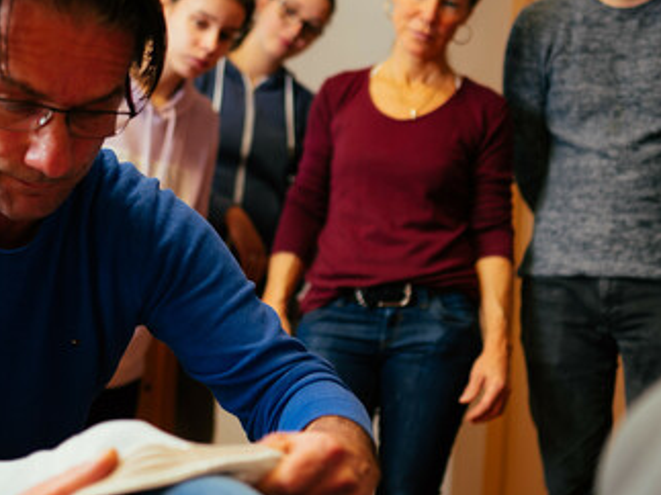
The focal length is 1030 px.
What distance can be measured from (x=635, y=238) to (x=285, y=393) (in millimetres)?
889

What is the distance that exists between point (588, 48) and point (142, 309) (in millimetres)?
1083

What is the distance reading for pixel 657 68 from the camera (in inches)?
69.9

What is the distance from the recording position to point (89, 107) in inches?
38.6

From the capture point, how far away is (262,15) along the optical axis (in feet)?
7.92

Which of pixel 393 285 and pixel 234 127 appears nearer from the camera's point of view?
pixel 393 285

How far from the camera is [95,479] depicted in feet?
2.16

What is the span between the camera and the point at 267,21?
2372mm

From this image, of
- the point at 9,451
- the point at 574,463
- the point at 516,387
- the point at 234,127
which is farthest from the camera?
the point at 516,387

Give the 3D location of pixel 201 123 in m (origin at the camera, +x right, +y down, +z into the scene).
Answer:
(-0.26, -0.25, 2.08)

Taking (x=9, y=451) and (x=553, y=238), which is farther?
(x=553, y=238)

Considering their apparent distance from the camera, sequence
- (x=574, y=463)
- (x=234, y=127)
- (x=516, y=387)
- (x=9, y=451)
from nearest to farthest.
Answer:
(x=9, y=451) < (x=574, y=463) < (x=234, y=127) < (x=516, y=387)

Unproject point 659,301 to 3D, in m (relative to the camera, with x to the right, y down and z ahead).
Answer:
(0.55, 0.09, 1.70)

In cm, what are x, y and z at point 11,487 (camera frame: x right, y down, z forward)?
(-22, 16, 71)

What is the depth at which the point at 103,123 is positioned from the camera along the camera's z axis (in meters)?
1.00

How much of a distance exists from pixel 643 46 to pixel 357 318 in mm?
691

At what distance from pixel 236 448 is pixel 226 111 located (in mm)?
1701

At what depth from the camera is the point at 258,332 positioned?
43.2 inches

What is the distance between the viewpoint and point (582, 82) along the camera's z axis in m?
1.85

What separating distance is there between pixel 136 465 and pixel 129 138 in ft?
4.44

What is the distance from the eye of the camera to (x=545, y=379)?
182 centimetres

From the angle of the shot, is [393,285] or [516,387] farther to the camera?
[516,387]

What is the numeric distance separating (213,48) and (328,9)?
0.46 meters
